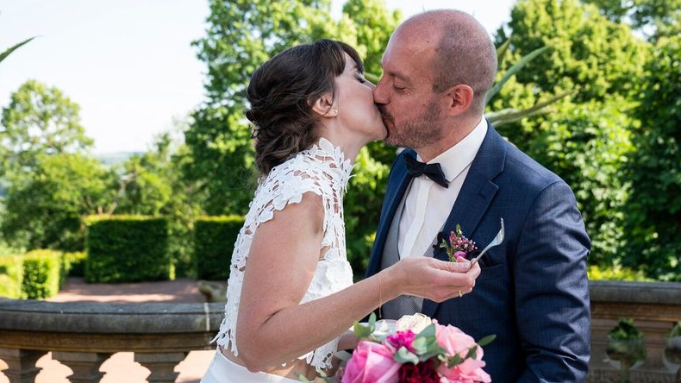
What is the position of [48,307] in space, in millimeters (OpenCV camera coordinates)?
(-1516, 604, 4559)

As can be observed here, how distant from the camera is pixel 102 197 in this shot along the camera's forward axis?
37.9 meters

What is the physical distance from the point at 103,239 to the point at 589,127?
19102mm

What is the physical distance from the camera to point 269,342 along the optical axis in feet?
6.71

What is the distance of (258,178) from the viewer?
2484 mm

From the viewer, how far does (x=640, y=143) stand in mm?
10458

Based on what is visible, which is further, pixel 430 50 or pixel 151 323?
pixel 151 323

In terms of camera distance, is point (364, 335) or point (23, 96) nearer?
point (364, 335)

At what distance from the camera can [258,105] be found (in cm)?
241

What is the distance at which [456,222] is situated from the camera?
232cm

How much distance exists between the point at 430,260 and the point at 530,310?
16.7 inches

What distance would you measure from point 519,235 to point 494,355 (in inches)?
13.0

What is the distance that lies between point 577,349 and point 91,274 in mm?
29539

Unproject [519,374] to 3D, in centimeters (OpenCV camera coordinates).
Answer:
(47, 48, 227)

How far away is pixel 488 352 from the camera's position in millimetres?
2265

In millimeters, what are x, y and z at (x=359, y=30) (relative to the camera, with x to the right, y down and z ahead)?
(558, -4786, 25894)

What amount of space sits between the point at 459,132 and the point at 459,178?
0.13 metres

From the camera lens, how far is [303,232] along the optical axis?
211 centimetres

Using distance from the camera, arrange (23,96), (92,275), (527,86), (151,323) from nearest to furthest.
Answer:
(151,323) < (527,86) < (92,275) < (23,96)

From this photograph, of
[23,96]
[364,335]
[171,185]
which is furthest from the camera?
[23,96]

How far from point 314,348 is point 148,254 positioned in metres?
29.3

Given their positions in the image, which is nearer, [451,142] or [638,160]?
[451,142]

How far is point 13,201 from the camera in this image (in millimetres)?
37093
